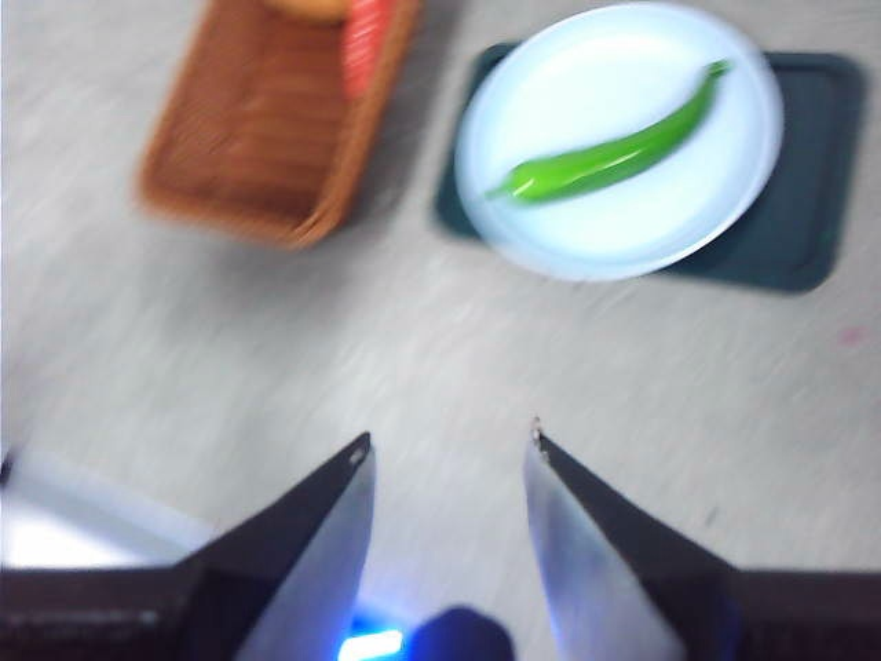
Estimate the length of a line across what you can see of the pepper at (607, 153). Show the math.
Real size ≈ 13.7 cm
Edges: (518, 200), (712, 98)
Size in the image = √((712 - 518)² + (200 - 98)²) = 219 px
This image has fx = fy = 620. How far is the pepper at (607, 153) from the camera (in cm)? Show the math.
Distance from the camera = focal length × real size / size in the image = 620 × 13.7 / 219 = 38.8 cm
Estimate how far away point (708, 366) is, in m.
0.377
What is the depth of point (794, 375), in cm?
36.1
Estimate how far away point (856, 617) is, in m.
0.053
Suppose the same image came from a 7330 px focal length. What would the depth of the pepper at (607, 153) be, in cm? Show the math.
Distance from the camera = focal length × real size / size in the image = 7330 × 13.7 / 219 = 458.5 cm
